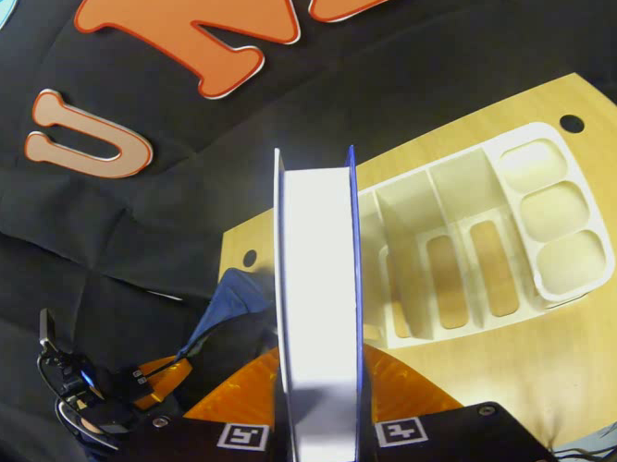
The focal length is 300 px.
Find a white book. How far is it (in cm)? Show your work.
Pixel: (317, 247)
Edge pixels: (277, 310), (359, 308)
Apparent span = √((359 − 277)² + (310 − 308)²) = 82 px
Physical span ≈ 3.5 cm
Distance from the camera = focal length × physical span ÷ apparent span = 300 × 3.5 ÷ 82 = 12.8 cm
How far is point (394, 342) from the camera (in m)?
0.451
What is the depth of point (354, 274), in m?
0.125
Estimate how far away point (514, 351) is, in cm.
32.4
